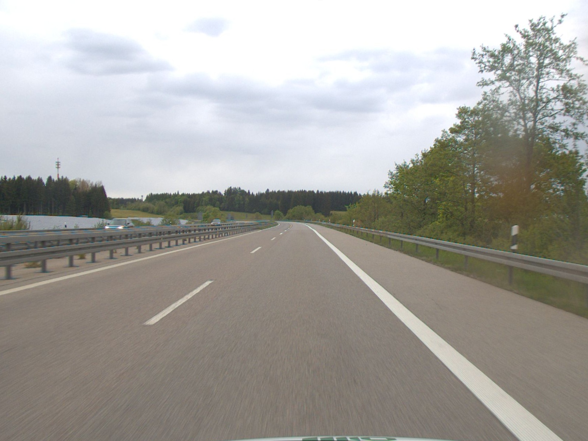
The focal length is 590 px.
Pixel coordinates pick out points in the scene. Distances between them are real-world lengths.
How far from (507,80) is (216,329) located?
26705 millimetres

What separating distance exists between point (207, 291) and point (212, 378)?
684 cm

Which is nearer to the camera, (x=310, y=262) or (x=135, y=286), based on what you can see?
(x=135, y=286)

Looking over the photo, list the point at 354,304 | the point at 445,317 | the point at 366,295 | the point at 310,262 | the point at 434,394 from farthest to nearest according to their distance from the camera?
the point at 310,262
the point at 366,295
the point at 354,304
the point at 445,317
the point at 434,394

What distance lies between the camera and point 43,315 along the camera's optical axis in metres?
9.38

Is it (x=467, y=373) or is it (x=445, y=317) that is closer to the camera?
(x=467, y=373)

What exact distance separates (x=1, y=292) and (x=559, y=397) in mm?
11029

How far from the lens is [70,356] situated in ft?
21.7

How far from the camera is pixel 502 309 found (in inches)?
403

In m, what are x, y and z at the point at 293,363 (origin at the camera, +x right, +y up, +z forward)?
(-0.01, -1.45, 6.35)

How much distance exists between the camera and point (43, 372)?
6.00 metres

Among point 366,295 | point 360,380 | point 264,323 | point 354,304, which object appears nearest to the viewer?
point 360,380

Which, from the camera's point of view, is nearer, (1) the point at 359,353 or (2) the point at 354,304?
(1) the point at 359,353

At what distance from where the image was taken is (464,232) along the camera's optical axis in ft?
132

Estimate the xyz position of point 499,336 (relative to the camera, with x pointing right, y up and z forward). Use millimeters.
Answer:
(2749, -1486, 7860)

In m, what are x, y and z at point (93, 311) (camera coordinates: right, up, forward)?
(-3.30, -1.43, 9.92)

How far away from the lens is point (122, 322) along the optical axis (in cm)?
887

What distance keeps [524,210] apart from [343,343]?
1012 inches

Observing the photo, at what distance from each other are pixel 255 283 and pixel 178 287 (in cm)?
189

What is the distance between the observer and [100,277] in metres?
15.6

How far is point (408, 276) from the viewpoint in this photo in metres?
16.1

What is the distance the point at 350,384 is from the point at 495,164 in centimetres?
3093

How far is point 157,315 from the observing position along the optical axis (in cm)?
952
